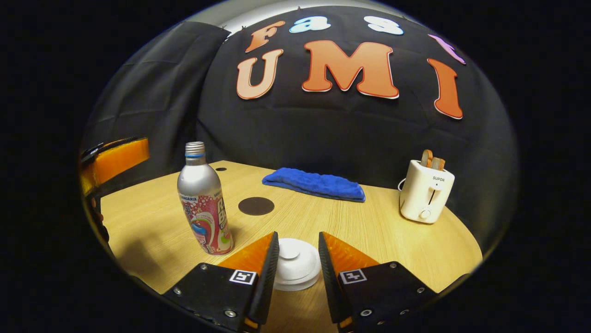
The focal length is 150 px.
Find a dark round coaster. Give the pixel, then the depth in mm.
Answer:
(256, 206), 388 mm

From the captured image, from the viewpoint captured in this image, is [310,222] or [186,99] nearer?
[310,222]

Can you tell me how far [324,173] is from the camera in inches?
24.95

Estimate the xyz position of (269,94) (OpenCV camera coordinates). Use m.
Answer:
(-0.131, -0.414, 0.613)

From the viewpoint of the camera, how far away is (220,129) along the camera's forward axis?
840 millimetres

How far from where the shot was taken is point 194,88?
2.216 ft

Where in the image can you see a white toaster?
(425, 192)

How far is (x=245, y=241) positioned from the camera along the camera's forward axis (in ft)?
0.806

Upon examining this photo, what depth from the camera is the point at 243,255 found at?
9.3 centimetres

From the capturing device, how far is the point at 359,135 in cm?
50.9

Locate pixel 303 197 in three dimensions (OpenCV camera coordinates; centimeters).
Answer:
(2.1, 9.8, 46.1)

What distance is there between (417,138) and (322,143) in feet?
1.265

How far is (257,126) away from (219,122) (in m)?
0.353

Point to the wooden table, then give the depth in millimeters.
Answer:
(378, 231), 280 millimeters

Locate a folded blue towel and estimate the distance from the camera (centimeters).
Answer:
[314, 184], 49.6 centimeters

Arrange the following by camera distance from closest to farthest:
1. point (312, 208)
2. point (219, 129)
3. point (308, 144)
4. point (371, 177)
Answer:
point (312, 208)
point (371, 177)
point (308, 144)
point (219, 129)

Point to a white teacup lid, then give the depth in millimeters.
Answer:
[295,264], 131 millimeters

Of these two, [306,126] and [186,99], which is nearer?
[306,126]

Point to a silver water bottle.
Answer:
(203, 203)

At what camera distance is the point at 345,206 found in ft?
1.344

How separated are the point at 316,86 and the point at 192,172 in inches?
22.42

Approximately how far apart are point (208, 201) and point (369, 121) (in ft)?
1.800

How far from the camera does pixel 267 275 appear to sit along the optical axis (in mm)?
71
